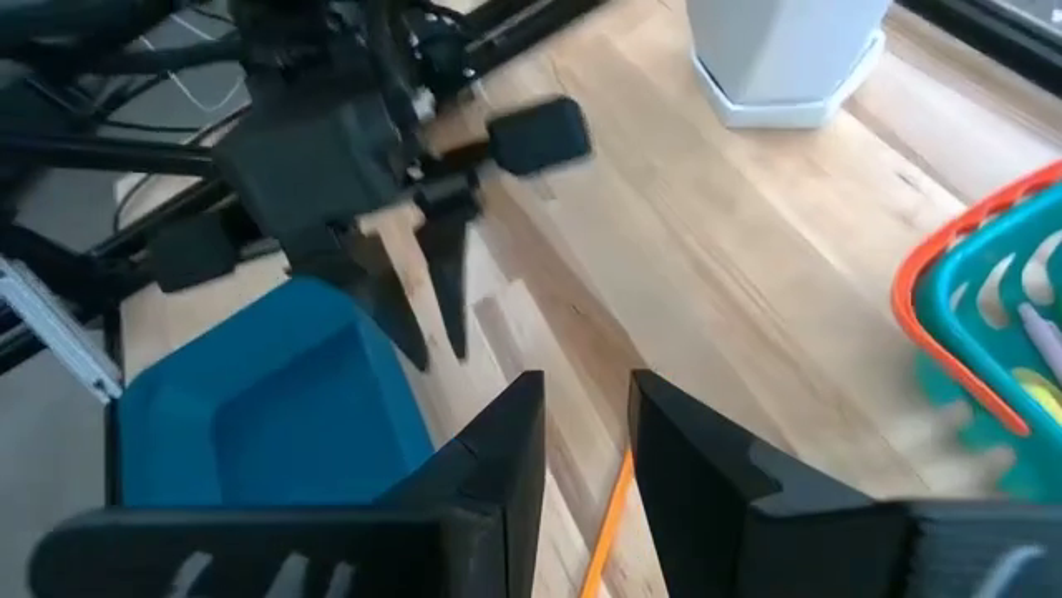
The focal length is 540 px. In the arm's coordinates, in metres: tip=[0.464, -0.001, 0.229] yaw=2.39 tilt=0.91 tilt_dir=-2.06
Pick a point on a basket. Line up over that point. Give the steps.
Basket: pixel (996, 316)
Going straight down, the gripper lands at: (689, 523)
Error right in the picture ~ 0.183 m
Error up in the picture ~ 0.101 m
Picture right, in the arm's axes = (cos(yaw), sin(yaw)) = (cos(2.39), sin(2.39)) = (-0.731, 0.683)
Picture up, in the arm's axes = (-sin(yaw), cos(yaw)) = (-0.683, -0.731)
Move = error right * picture right + error up * picture up = 0.183 * (-0.731, 0.683) + 0.101 * (-0.683, -0.731) = (-0.203, 0.051) m
Goal = tip + move = (0.464, -0.001) + (-0.203, 0.051) = (0.261, 0.050) m
Distance to move = sqrt((-0.203)**2 + 0.051**2) = 0.209 m
Already lined up (within 0.02 m)? 0.209 >= 0.02, so no
